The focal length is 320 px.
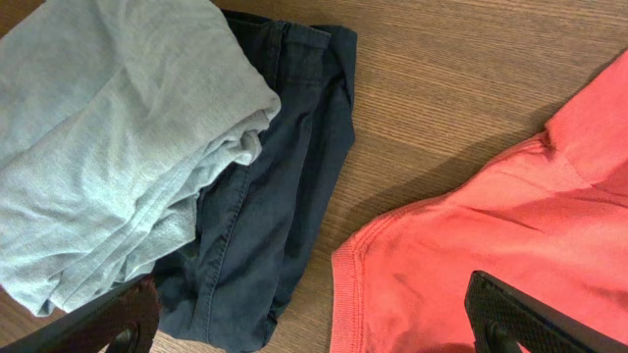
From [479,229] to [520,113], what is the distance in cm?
9.0

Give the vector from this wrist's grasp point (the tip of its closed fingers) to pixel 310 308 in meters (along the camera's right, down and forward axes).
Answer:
(-0.003, 0.065, 0.144)

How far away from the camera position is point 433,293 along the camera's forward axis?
219mm

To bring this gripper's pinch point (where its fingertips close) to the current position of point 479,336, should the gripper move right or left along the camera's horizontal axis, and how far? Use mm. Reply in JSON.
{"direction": "right", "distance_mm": 47}

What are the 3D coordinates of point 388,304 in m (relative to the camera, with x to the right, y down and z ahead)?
(0.052, 0.090, 0.226)

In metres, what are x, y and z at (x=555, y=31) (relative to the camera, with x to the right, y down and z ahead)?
(0.175, -0.106, 0.229)

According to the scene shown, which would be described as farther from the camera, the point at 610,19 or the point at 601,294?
the point at 610,19

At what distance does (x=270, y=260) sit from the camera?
21.0 centimetres

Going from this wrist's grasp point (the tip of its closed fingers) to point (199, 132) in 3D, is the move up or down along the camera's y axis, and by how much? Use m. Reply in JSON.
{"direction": "up", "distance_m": 0.058}

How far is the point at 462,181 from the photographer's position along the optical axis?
0.753 feet

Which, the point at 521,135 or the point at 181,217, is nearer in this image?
the point at 181,217

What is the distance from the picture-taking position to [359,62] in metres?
0.253

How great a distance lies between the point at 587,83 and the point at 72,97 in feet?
1.111

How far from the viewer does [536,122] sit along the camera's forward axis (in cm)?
22.5

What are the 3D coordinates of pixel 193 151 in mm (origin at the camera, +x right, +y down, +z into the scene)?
(-68, -14, 177)

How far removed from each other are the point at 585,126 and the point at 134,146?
0.939 feet

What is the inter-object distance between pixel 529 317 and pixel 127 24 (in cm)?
23.5

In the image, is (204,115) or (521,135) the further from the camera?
(521,135)

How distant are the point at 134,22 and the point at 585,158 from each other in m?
0.297

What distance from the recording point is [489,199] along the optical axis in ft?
0.713

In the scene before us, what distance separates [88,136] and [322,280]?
17.9cm

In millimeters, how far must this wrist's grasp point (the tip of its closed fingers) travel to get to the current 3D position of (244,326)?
129

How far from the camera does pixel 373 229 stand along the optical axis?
0.735 ft

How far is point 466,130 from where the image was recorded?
233 mm

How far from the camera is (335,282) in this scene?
0.234 meters

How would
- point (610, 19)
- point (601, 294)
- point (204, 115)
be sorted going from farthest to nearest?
point (610, 19) → point (601, 294) → point (204, 115)

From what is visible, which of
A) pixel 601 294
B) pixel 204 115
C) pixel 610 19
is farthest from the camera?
pixel 610 19
